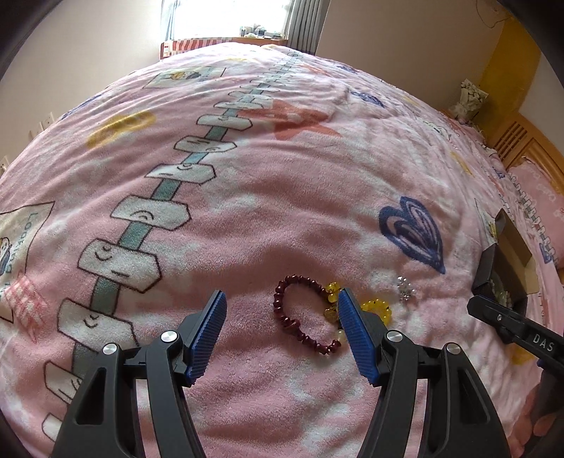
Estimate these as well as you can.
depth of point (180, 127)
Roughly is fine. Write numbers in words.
twenty-six centimetres
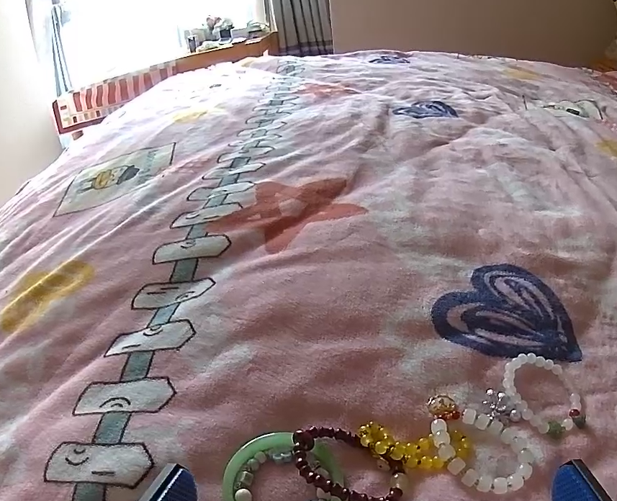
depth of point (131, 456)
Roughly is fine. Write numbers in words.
twenty-five centimetres
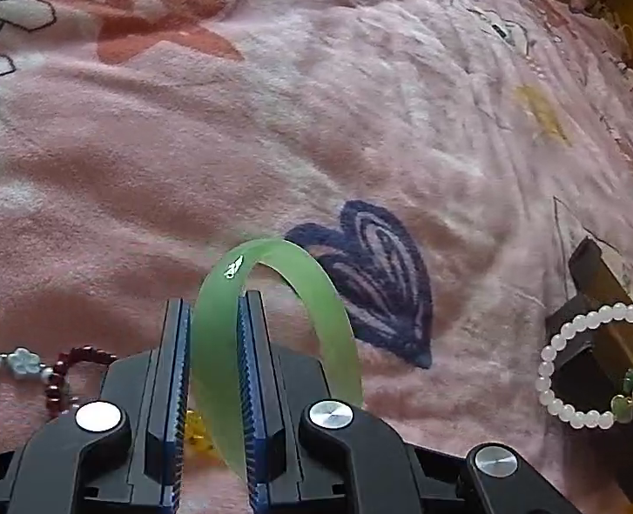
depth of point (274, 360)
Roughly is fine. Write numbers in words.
ten centimetres
